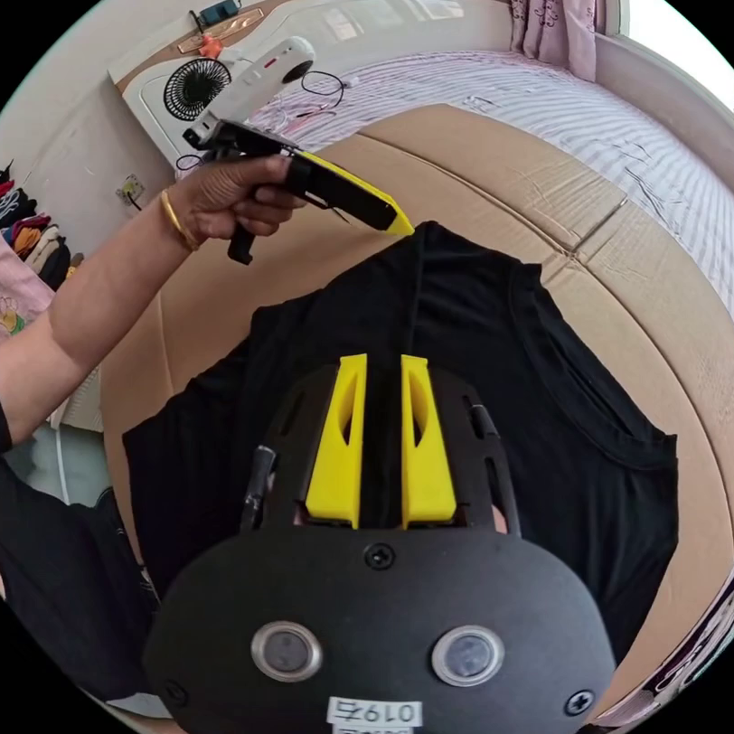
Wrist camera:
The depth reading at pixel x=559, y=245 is 29.3cm.
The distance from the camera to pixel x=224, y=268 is 42.3cm.
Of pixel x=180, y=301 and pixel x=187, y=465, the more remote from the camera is pixel x=180, y=301.
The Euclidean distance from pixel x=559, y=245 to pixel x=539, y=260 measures 5.9cm.
